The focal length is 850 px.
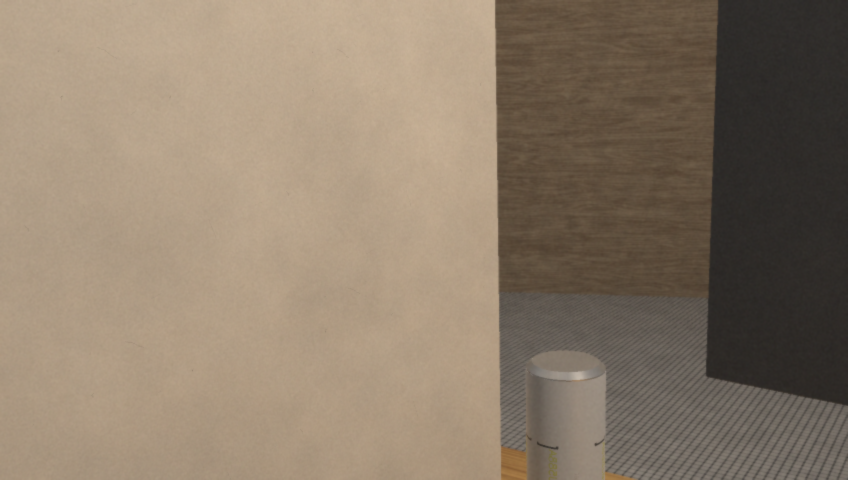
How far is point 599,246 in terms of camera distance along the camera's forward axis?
3.720m

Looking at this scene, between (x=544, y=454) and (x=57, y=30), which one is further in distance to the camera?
(x=544, y=454)

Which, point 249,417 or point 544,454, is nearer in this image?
point 249,417

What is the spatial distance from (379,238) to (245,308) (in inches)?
2.60

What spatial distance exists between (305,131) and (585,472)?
0.346 m

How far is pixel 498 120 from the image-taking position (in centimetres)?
372.0

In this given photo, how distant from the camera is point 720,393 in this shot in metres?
2.556

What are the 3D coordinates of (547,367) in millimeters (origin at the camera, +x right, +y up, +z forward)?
(81, -84, 558)

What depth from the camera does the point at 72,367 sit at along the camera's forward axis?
26.1 centimetres

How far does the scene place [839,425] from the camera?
2301mm

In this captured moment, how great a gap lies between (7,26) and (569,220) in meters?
3.572

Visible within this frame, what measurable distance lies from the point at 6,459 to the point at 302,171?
0.441 feet

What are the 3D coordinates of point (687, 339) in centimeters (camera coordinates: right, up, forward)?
(95.6, -36.1, 308.7)

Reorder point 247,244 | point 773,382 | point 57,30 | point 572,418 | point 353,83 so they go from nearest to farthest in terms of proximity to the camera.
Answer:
1. point 57,30
2. point 247,244
3. point 353,83
4. point 773,382
5. point 572,418

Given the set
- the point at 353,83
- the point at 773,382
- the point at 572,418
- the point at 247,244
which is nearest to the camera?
the point at 247,244

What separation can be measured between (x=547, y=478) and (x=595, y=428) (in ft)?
0.152

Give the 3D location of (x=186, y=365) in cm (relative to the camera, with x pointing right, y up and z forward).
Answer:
(-8.0, -4.3, 28.8)

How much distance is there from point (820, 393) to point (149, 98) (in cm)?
39.3

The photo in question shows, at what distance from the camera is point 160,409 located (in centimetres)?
28.3

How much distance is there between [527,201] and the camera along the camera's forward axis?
3.756 meters

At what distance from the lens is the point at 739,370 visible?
503mm

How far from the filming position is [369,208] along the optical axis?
0.338m

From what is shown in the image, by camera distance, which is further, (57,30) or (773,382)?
(773,382)
